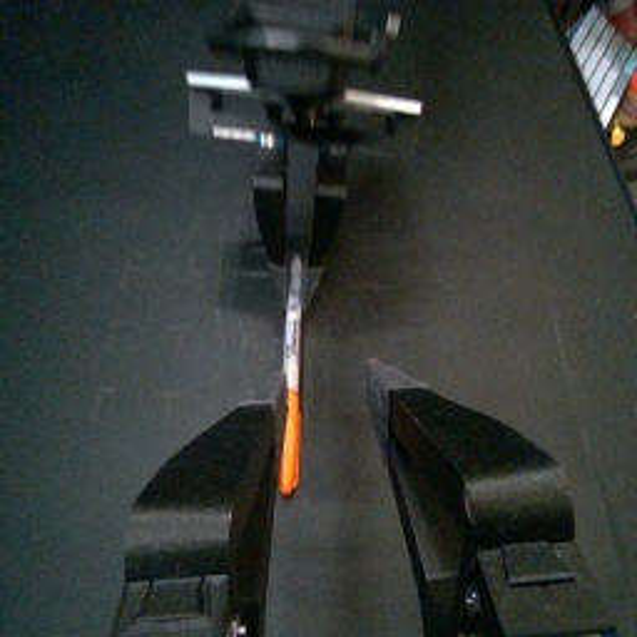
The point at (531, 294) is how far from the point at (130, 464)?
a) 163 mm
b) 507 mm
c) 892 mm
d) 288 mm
d
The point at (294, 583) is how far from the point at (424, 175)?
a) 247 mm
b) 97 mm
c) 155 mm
a
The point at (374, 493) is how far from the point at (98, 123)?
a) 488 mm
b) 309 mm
b
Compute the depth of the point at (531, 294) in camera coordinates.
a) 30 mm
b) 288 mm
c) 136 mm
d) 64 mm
b
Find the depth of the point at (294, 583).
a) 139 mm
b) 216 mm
b
